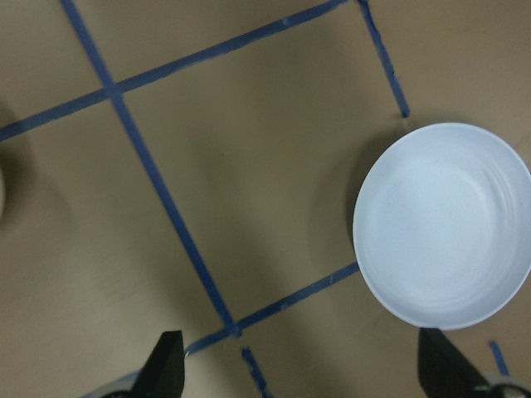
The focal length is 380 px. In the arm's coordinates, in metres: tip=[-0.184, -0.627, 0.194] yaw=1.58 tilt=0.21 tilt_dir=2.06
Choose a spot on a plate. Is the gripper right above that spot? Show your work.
Plate: at (441, 225)
Where the gripper would land: (242, 259)
Offset right in the image ≈ 0.204 m
Offset up in the image ≈ 0.025 m
Image right, in the arm's axes = (cos(yaw), sin(yaw)) = (cos(1.58), sin(1.58)) = (-0.009, 1.000)
Image up, in the arm's axes = (-sin(yaw), cos(yaw)) = (-1.000, -0.009)
Move = offset right · image right + offset up · image up = 0.204 · (-0.009, 1.000) + 0.025 · (-1.000, -0.009) = (-0.027, 0.204) m
New position = tip + move = (-0.184, -0.627) + (-0.027, 0.204) = (-0.211, -0.423) m
Length of the move = √((-0.027)² + 0.204²) = 0.206 m
Lined up (within 0.02 m)? 0.206 ≥ 0.02, so no
